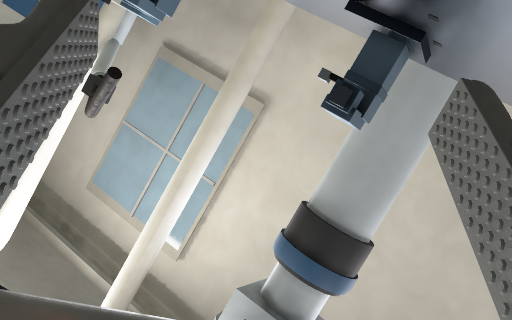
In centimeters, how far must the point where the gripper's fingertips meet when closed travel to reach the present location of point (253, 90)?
457.2

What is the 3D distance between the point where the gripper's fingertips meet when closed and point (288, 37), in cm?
459.0

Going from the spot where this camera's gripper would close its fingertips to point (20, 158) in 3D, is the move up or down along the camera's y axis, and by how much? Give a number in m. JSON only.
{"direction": "down", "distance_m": 0.027}

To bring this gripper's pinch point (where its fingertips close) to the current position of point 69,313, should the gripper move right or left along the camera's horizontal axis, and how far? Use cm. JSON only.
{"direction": "left", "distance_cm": 2.5}

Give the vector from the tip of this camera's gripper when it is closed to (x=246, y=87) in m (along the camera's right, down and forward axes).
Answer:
(-0.071, -0.461, 3.124)

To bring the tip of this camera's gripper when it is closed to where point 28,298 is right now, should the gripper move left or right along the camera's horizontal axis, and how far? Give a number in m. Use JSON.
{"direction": "left", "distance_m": 0.029}

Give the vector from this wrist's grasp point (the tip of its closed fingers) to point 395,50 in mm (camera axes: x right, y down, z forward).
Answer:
(324, -232, 1005)

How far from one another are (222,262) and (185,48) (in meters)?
2.21

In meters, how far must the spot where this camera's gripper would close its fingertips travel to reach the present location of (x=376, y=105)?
1.11

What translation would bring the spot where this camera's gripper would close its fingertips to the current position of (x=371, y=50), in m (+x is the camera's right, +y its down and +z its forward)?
(0.272, -0.237, 1.028)

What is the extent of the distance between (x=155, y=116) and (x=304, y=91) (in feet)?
5.22

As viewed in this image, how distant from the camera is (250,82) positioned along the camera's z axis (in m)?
3.27

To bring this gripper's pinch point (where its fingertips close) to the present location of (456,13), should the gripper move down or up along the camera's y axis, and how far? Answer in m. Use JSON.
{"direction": "up", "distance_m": 0.237}

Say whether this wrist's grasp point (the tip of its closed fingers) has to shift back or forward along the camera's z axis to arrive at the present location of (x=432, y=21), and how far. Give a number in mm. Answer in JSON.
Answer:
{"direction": "forward", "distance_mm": 843}

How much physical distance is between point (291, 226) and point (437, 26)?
1.16m

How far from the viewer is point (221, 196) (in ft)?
15.39

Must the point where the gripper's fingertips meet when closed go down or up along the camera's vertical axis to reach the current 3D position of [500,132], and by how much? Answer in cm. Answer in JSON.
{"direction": "down", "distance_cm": 2.0}

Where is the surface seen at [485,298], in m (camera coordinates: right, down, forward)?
(1.757, 1.061, 3.716)

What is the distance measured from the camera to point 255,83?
466.9cm

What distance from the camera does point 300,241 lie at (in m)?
1.92
